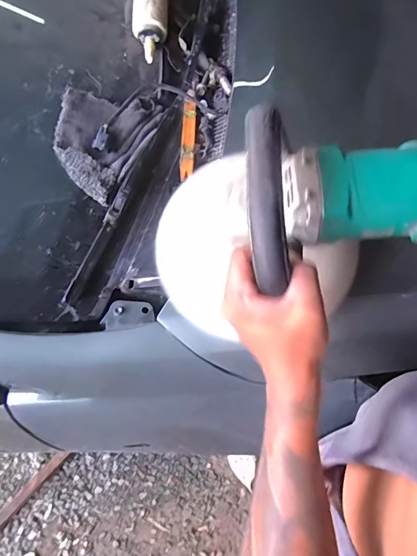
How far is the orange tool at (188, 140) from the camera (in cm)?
56.5
